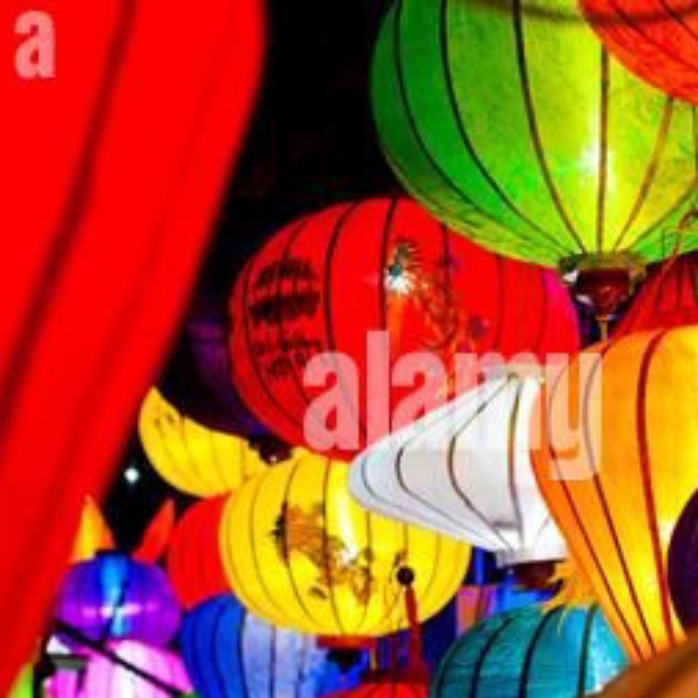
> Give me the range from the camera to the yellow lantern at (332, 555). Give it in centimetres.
457.4 centimetres
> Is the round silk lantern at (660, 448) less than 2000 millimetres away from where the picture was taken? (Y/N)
N
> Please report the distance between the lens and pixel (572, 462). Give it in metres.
2.995 metres
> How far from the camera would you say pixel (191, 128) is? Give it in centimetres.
204.7 centimetres
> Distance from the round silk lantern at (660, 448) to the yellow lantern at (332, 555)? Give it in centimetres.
170.7 centimetres
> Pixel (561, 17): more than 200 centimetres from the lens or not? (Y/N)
Y
